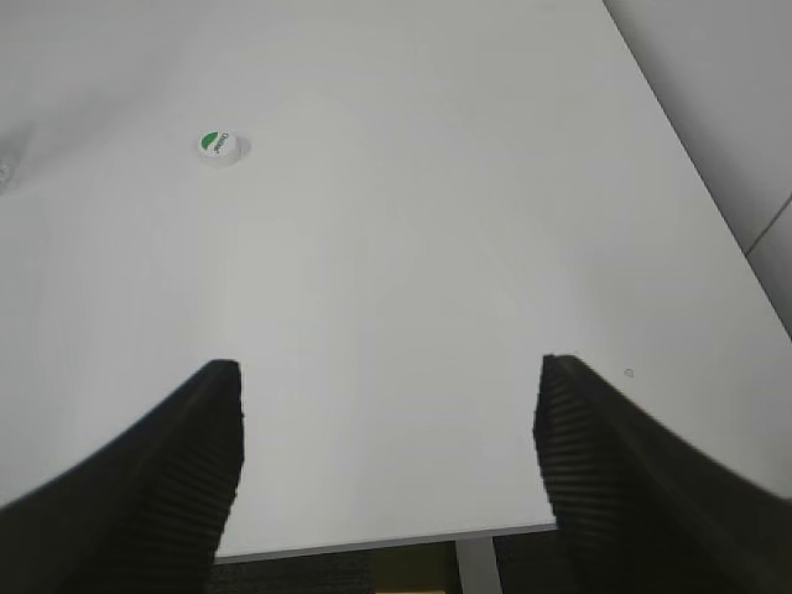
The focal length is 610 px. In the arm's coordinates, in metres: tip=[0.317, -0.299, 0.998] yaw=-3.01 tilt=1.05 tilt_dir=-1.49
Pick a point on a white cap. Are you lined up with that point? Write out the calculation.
White cap: pixel (218, 147)
Spot straight below the gripper: (351, 579)
Gap right in the image ≈ -0.101 m
Gap up in the image ≈ 0.276 m
Image right, in the arm's axes = (cos(yaw), sin(yaw)) = (cos(-3.01), sin(-3.01)) = (-0.991, -0.131)
Image up, in the arm's axes = (-sin(yaw), cos(yaw)) = (0.131, -0.991)
Move = gap right × image right + gap up × image up = -0.101 × (-0.991, -0.131) + 0.276 × (0.131, -0.991) = (0.136, -0.260) m
Goal = tip + move = (0.317, -0.299) + (0.136, -0.260) = (0.453, -0.559) m
Distance to move = √(0.136² + (-0.260)²) = 0.293 m
Lined up (within 0.02 m)? 0.293 ≥ 0.02, so no
